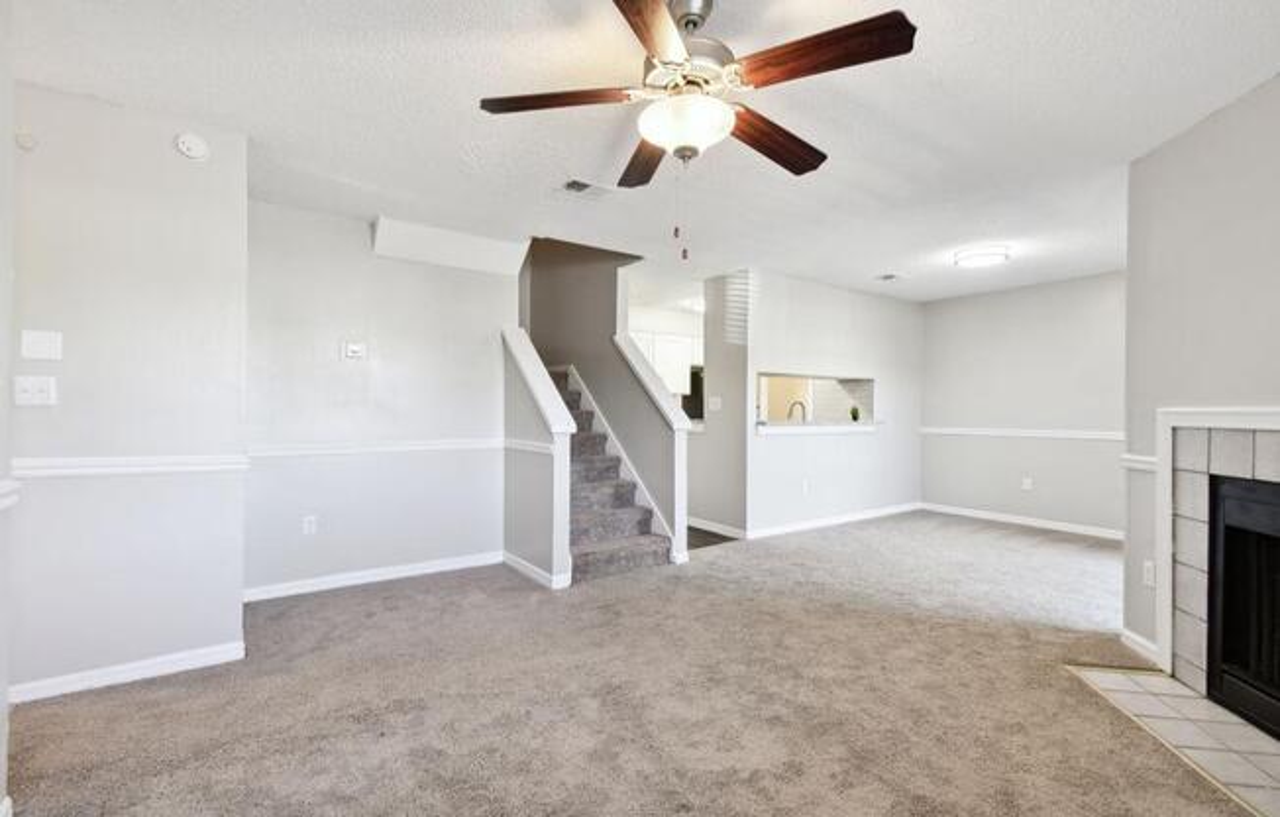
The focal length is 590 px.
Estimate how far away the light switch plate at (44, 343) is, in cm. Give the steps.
Endpoints: (20, 345), (63, 345)
Actual size ≈ 16.5 cm
Size in the image = 63 − 20 = 43 px
Distance = focal length × actual size / size in the image = 590 × 16.5 / 43 = 226.4 cm
